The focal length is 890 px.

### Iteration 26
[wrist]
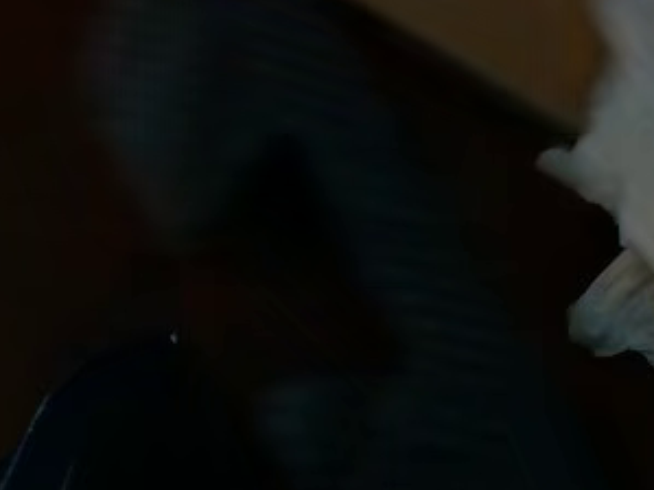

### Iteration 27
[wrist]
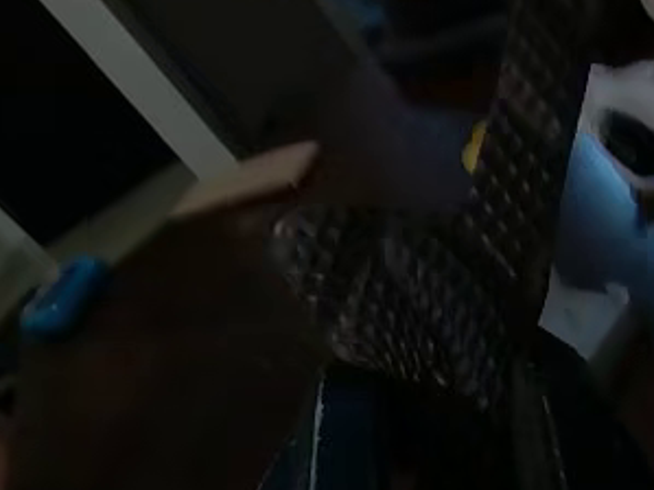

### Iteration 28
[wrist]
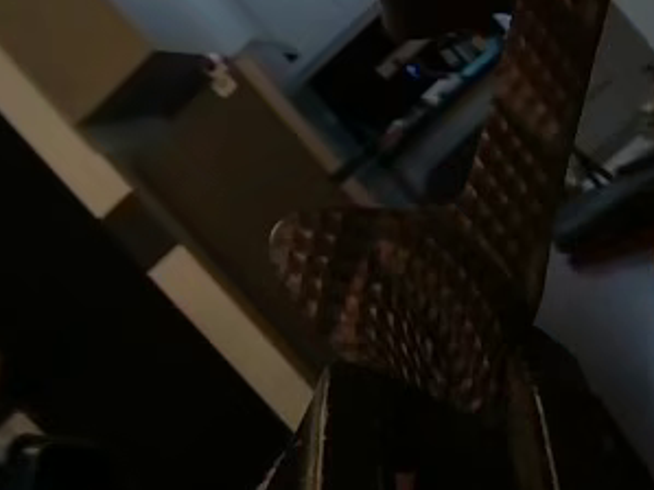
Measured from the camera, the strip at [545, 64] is 103 mm away.
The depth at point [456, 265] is 97 mm.
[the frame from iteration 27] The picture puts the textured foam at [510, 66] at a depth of 104 mm.
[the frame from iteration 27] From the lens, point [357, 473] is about 77 mm away.
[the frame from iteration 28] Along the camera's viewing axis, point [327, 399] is 86 mm out.
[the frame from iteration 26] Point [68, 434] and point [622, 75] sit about 101 mm from each other.
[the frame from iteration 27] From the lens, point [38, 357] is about 649 mm away.
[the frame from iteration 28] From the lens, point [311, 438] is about 82 mm away.
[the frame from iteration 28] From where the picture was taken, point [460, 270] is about 97 mm away.
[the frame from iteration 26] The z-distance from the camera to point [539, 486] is 73 mm.
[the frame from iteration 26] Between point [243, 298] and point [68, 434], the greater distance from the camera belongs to point [243, 298].
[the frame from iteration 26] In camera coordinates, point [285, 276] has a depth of 125 mm.
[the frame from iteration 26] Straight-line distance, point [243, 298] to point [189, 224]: 13 mm.
